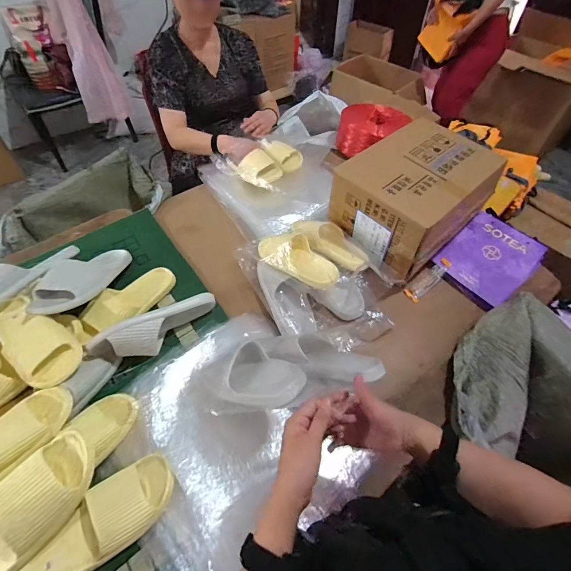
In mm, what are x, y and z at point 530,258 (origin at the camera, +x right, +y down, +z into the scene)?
(650, -76, 843)

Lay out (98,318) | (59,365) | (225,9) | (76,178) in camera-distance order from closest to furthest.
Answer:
(59,365)
(98,318)
(76,178)
(225,9)

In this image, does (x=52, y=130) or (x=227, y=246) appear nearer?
(x=227, y=246)

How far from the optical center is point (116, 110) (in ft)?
6.090

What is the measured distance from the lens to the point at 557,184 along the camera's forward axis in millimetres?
1900

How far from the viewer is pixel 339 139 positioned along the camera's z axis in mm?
1157

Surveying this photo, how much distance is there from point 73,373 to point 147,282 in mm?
234

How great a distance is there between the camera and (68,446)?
0.621m

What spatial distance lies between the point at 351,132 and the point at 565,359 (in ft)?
2.894

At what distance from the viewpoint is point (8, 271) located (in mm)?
735

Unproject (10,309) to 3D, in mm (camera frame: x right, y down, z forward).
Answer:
(-569, 41, 760)

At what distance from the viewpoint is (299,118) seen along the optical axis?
121.2 cm

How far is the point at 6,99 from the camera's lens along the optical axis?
1842 mm

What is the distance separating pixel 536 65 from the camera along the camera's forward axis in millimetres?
1764

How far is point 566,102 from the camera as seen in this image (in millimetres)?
1538

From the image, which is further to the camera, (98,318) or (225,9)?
(225,9)

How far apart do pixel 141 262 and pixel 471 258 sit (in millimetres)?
879

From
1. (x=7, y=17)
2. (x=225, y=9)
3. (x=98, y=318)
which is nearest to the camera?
(x=98, y=318)

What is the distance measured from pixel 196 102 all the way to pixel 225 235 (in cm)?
50.9

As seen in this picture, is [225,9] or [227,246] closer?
[227,246]

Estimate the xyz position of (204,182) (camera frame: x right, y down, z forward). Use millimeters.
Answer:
(-251, -332, 1042)

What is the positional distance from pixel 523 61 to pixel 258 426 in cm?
250.7

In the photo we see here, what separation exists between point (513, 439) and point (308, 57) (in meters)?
2.569
